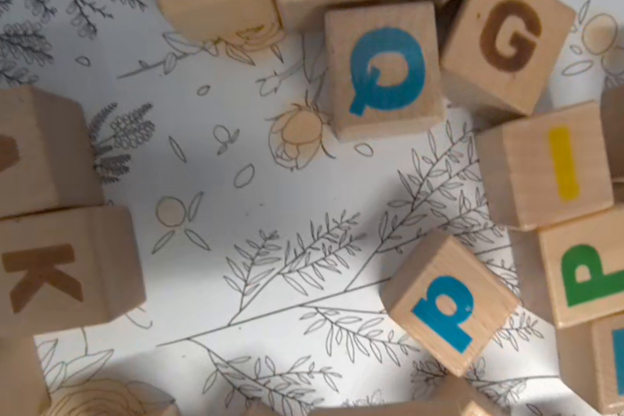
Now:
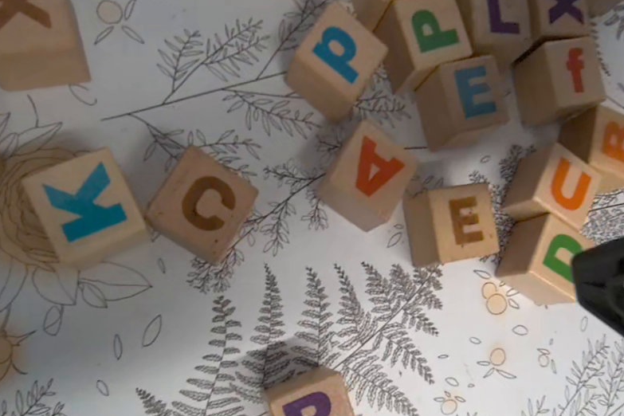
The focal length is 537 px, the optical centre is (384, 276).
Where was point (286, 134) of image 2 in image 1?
[374, 360]
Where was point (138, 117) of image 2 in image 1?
[198, 342]
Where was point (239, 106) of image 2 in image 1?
[319, 326]
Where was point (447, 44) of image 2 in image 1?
[610, 292]
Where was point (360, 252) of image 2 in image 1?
out of view
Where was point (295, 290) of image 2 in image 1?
out of view
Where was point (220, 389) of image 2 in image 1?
out of view
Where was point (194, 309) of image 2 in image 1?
out of view
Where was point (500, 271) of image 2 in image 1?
out of view
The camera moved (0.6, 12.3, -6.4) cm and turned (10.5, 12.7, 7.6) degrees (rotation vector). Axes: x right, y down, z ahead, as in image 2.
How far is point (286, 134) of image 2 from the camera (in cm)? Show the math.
In image 1: (374, 360)
Lens distortion: small, but non-square pixels can throw off triangulation
Depth by eye ≈ 23.9 cm
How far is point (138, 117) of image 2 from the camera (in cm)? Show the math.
In image 1: (198, 342)
Lens distortion: small, but non-square pixels can throw off triangulation
Depth by eye ≈ 21.9 cm
